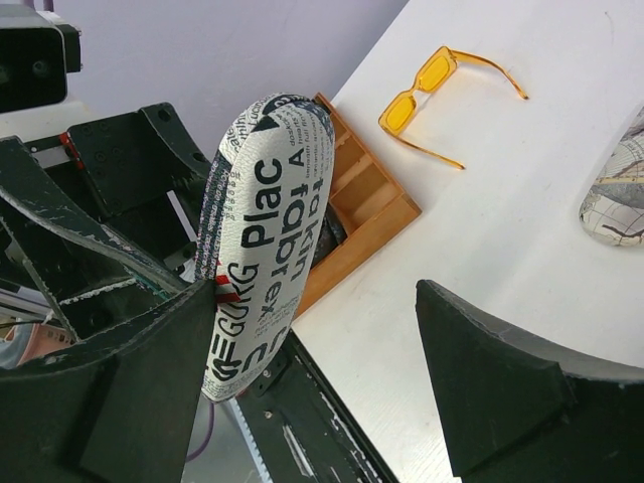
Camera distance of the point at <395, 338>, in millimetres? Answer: 445
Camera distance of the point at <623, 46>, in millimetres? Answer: 426
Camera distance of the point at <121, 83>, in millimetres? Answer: 629
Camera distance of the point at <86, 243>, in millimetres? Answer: 159
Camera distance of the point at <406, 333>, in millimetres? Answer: 439
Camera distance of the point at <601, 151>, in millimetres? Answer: 389
